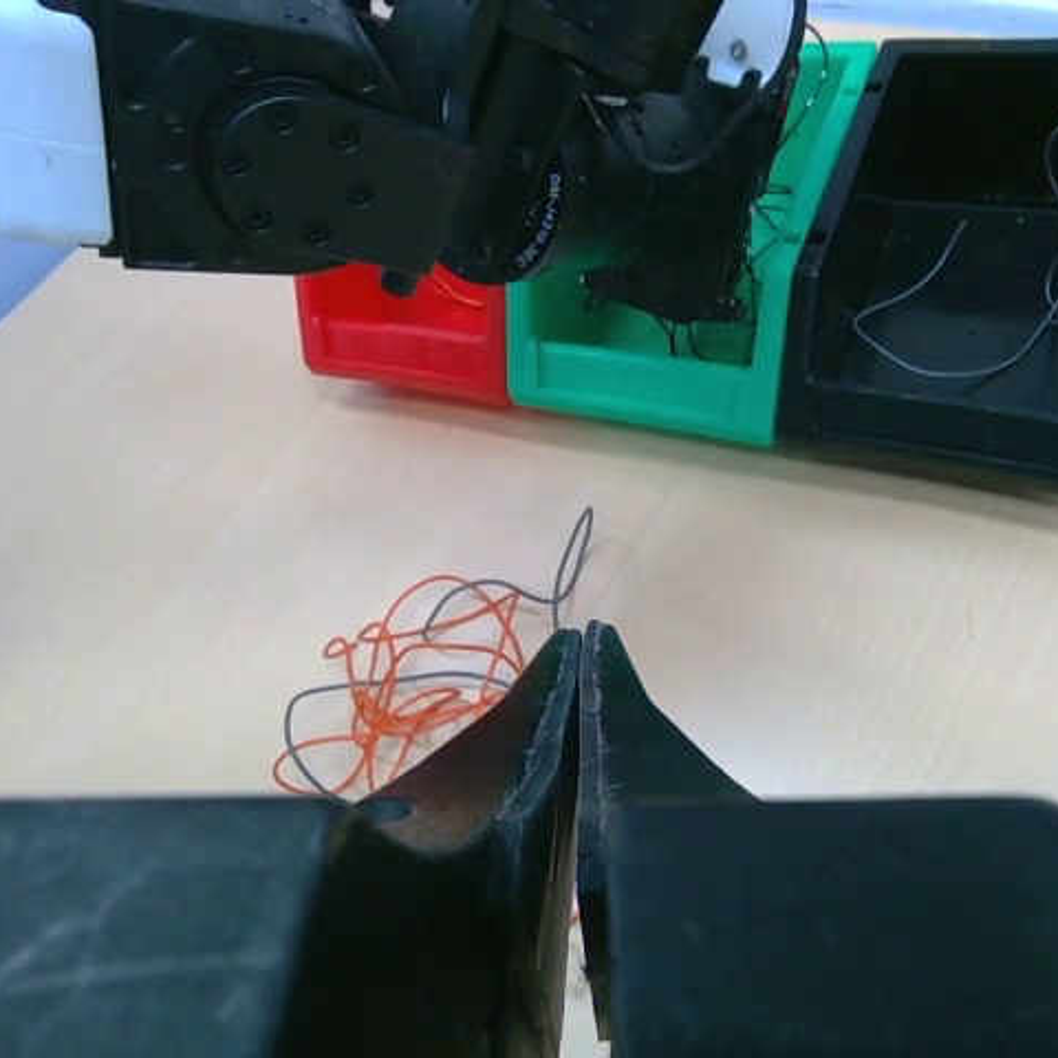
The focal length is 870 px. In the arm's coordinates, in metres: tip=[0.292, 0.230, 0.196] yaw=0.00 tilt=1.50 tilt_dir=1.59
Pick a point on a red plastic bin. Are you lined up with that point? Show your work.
Red plastic bin: pixel (437, 340)
Where the gripper would land if it went straight down: (736, 887)
Offset right in the picture ≈ -0.106 m
Offset up in the picture ≈ 0.230 m
Picture right, in the arm's axes = (cos(yaw), sin(yaw)) = (cos(0.00), sin(0.00)) = (1.000, 0.000)
Picture up, in the arm's axes = (-sin(yaw), cos(yaw)) = (0.000, 1.000)
Move = offset right × picture right + offset up × picture up = -0.106 × (1.000, 0.000) + 0.230 × (0.000, 1.000) = (-0.106, 0.230) m
Goal = tip + move = (0.292, 0.230) + (-0.106, 0.230) = (0.186, 0.460) m
Distance to move = √((-0.106)² + 0.230²) = 0.253 m
Lined up (within 0.02 m)? 0.253 ≥ 0.02, so no
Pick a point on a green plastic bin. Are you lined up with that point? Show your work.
Green plastic bin: pixel (602, 362)
Where the gripper would land if it went straight down: (736, 887)
Offset right in the picture ≈ -0.029 m
Offset up in the picture ≈ 0.197 m
Picture right, in the arm's axes = (cos(yaw), sin(yaw)) = (cos(0.00), sin(0.00)) = (1.000, 0.000)
Picture up, in the arm's axes = (-sin(yaw), cos(yaw)) = (0.000, 1.000)
Move = offset right × picture right + offset up × picture up = -0.029 × (1.000, 0.000) + 0.197 × (0.000, 1.000) = (-0.029, 0.197) m
Goal = tip + move = (0.292, 0.230) + (-0.029, 0.197) = (0.263, 0.427) m
Distance to move = √((-0.029)² + 0.197²) = 0.199 m
Lined up (within 0.02 m)? 0.199 ≥ 0.02, so no
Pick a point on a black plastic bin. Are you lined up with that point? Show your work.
Black plastic bin: pixel (942, 166)
Where the gripper would land if it went straight down: (736, 887)
Offset right in the picture ≈ 0.128 m
Offset up in the picture ≈ 0.294 m
Picture right, in the arm's axes = (cos(yaw), sin(yaw)) = (cos(0.00), sin(0.00)) = (1.000, 0.000)
Picture up, in the arm's axes = (-sin(yaw), cos(yaw)) = (0.000, 1.000)
Move = offset right × picture right + offset up × picture up = 0.128 × (1.000, 0.000) + 0.294 × (0.000, 1.000) = (0.128, 0.294) m
Goal = tip + move = (0.292, 0.230) + (0.128, 0.294) = (0.420, 0.524) m
Distance to move = √(0.128² + 0.294²) = 0.321 m
Lined up (within 0.02 m)? 0.321 ≥ 0.02, so no
